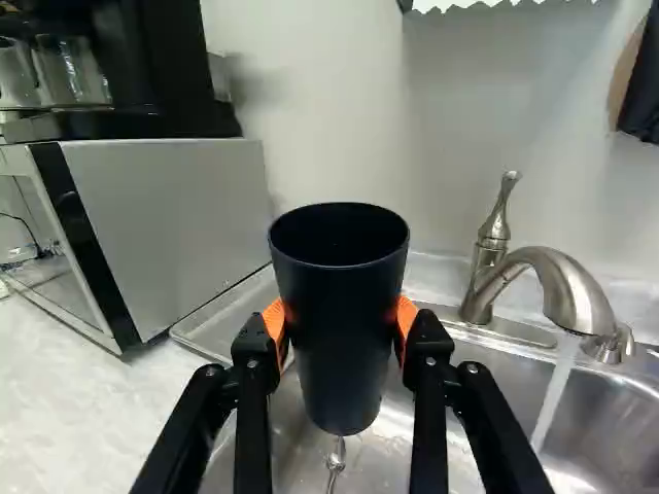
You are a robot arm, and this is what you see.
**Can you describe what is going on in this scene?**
A robotic gripper with orange-tipped fingers is holding a dark cup over a metal sink. Water is running from the faucet on the right. A boxy silver and black appliance sits on the pale counter to the left.

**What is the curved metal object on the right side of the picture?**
A sink faucet

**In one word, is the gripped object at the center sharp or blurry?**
Sharp

**distance the spot at (66,279) and the brushed-metal faucet at (560,279)**
about 90.6 cm

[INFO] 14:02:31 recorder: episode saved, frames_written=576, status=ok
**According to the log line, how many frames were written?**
The log says 576 frames were written.

